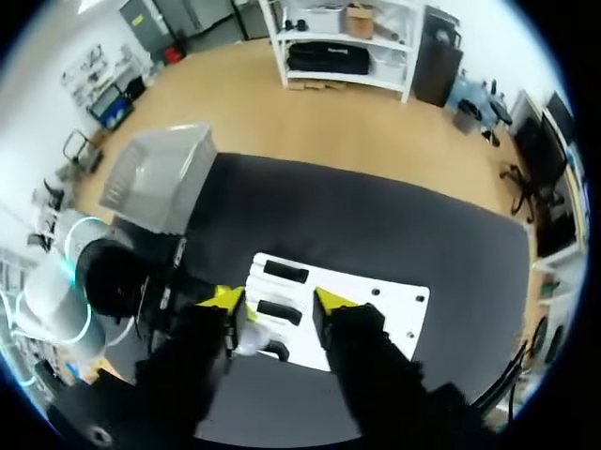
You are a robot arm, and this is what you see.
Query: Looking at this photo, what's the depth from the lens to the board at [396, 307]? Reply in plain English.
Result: Estimated at 25.0 cm.
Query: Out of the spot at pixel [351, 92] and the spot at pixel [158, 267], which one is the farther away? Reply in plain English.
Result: That's the spot at pixel [351, 92].
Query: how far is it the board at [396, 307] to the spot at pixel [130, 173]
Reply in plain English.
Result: Close to 72.9 cm.
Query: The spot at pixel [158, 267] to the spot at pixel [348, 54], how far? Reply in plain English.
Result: 192.8 cm
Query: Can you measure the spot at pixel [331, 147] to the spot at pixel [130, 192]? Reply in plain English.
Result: Around 120.4 cm.
